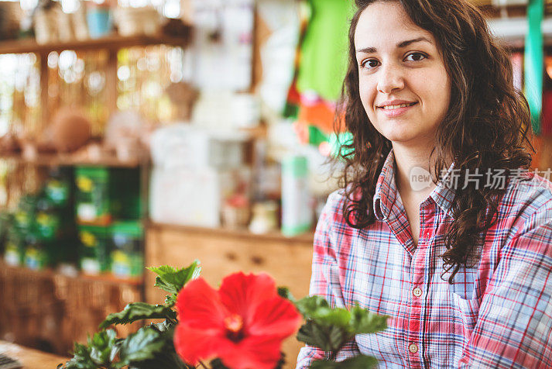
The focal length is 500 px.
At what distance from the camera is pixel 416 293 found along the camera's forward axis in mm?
1052

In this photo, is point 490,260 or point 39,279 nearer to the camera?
point 490,260

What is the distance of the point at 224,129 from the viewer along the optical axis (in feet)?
9.14

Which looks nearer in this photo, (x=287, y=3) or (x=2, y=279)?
(x=287, y=3)

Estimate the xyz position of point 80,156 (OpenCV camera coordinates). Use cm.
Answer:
(-112, -16, 287)

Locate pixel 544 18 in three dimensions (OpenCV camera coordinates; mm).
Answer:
(1073, -663, 2007)

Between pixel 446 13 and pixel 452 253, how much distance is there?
1.60 ft

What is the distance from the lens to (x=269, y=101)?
263 cm

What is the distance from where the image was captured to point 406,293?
108 centimetres

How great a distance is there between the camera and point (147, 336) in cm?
61

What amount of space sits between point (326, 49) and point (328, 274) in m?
1.52

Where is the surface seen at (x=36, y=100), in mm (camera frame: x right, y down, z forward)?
(-1696, -594, 3527)

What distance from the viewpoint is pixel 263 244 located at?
7.54 feet

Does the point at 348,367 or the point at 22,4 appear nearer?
the point at 348,367

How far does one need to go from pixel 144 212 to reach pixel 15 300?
159 cm

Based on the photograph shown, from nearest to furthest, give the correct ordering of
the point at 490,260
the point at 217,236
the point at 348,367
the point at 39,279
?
the point at 348,367
the point at 490,260
the point at 217,236
the point at 39,279

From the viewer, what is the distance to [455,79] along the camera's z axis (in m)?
1.05

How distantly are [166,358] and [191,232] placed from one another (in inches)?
74.1

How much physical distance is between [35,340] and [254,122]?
2.12 m

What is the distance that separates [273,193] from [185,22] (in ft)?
3.58

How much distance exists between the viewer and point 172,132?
98.4 inches

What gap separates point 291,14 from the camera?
2582mm

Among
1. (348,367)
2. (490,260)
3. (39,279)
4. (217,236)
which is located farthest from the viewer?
(39,279)
